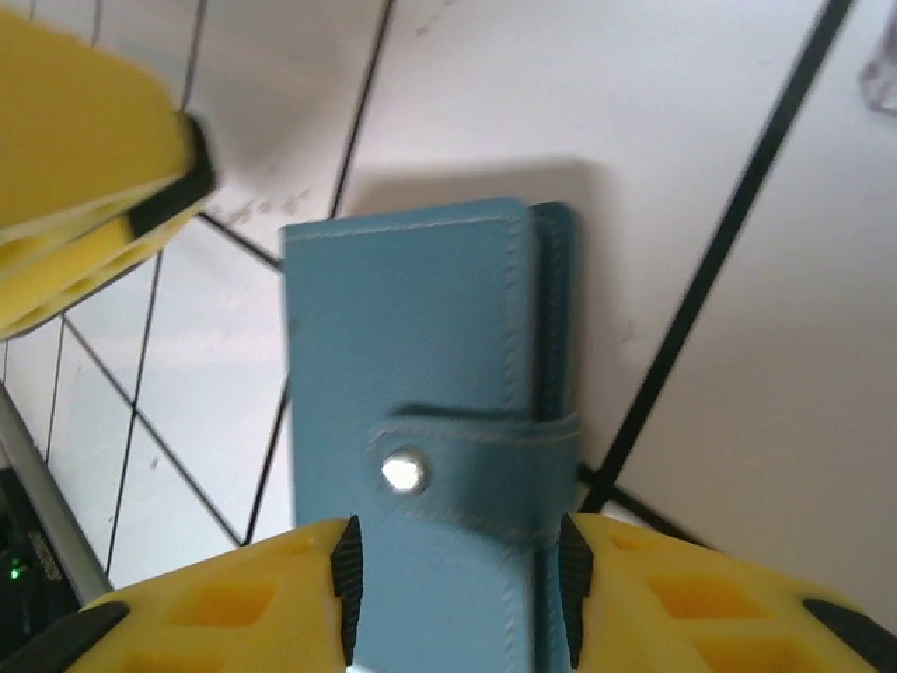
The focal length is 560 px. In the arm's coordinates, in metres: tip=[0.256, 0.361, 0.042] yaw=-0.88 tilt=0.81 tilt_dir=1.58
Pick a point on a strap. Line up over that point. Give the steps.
Strap: at (478, 471)
Where the gripper would land: (508, 525)
Gap right in the picture ≈ -0.006 m
Gap up in the picture ≈ 0.010 m
Picture right, in the arm's axes = (cos(yaw), sin(yaw)) = (cos(-0.88), sin(-0.88)) = (0.637, -0.771)
Picture up, in the arm's axes = (-sin(yaw), cos(yaw)) = (0.771, 0.637)
Move = gap right × picture right + gap up × picture up = -0.006 × (0.637, -0.771) + 0.010 × (0.771, 0.637) = (0.004, 0.011) m
New position = tip + move = (0.256, 0.361) + (0.004, 0.011) = (0.260, 0.372) m
Length of the move = √(0.004² + 0.011²) = 0.012 m
Lined up to begin with (within 0.02 m)? 0.012 < 0.02, so yes
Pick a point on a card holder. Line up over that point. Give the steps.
Card holder: at (407, 337)
Where the gripper would land: (508, 525)
Gap right in the picture ≈ -0.022 m
Gap up in the picture ≈ 0.036 m
Picture right, in the arm's axes = (cos(yaw), sin(yaw)) = (cos(-0.88), sin(-0.88)) = (0.637, -0.771)
Picture up, in the arm's axes = (-sin(yaw), cos(yaw)) = (0.771, 0.637)
Move = gap right × picture right + gap up × picture up = -0.022 × (0.637, -0.771) + 0.036 × (0.771, 0.637) = (0.014, 0.040) m
New position = tip + move = (0.256, 0.361) + (0.014, 0.040) = (0.270, 0.401) m
Length of the move = √(0.014² + 0.040²) = 0.042 m
Lined up to begin with (within 0.02 m)? 0.042 ≥ 0.02, so no
